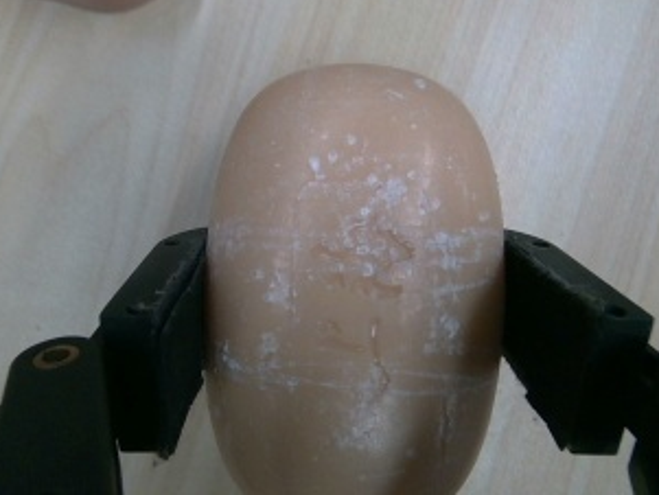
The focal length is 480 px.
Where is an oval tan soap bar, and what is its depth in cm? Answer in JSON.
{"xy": [355, 320], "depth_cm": 7.3}
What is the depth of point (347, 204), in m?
0.074
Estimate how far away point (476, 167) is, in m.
0.081
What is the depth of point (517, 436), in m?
0.135
